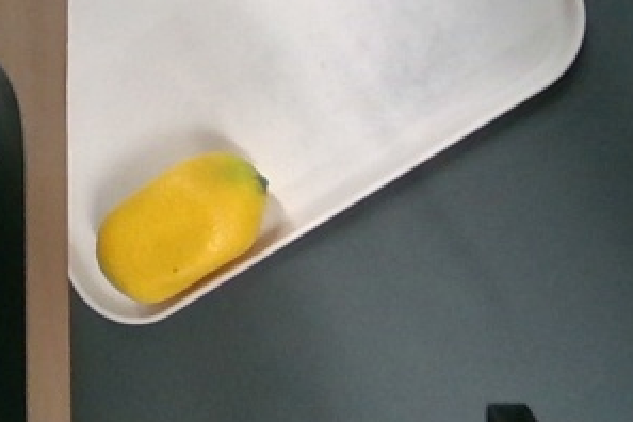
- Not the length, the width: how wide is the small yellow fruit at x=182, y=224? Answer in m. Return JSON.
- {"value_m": 0.049}
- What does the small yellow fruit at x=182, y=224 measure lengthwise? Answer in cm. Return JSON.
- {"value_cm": 8.1}
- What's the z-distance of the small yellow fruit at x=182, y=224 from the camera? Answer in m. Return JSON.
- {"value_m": 0.350}
